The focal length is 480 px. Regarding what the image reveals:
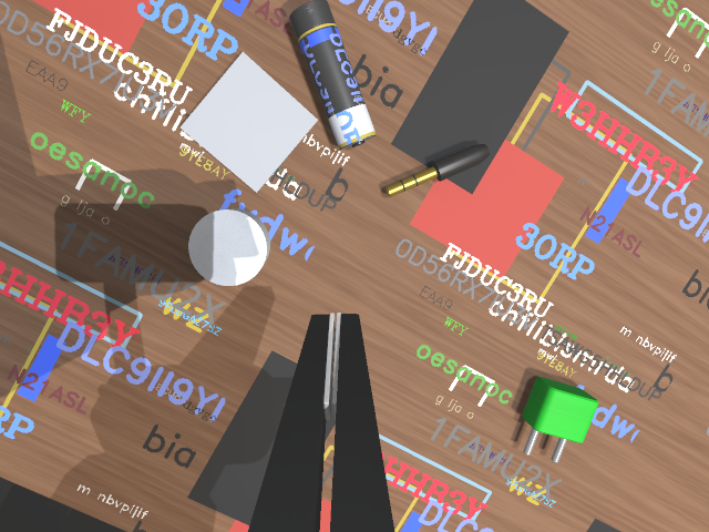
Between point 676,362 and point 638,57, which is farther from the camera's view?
point 676,362

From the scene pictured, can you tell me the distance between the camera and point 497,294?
28.6 cm

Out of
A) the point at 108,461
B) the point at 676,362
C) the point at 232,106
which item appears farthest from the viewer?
the point at 676,362

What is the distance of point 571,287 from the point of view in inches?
11.42

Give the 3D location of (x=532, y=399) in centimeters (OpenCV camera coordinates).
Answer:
(10.7, 8.1, 29.0)

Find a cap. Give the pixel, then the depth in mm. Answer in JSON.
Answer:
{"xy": [229, 246], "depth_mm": 245}

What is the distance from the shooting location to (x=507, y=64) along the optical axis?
267 millimetres

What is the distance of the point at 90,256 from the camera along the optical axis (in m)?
0.261

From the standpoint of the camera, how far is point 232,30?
25.1 cm

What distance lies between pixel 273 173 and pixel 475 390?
0.176 metres

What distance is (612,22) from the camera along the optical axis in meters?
0.269

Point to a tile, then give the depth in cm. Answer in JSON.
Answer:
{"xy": [249, 122], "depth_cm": 25.6}

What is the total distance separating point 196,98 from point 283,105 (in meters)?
0.046

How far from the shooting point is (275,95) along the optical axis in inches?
10.04

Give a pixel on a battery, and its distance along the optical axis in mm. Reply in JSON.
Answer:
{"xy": [332, 73], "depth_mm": 239}

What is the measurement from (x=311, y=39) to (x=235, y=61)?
4.4cm

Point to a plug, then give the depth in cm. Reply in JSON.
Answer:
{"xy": [443, 169], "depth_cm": 26.0}

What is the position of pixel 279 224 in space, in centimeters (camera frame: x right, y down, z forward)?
(-4.2, -2.3, 26.8)

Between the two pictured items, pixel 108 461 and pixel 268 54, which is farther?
pixel 108 461

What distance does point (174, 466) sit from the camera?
0.283m

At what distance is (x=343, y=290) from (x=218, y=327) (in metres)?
0.074
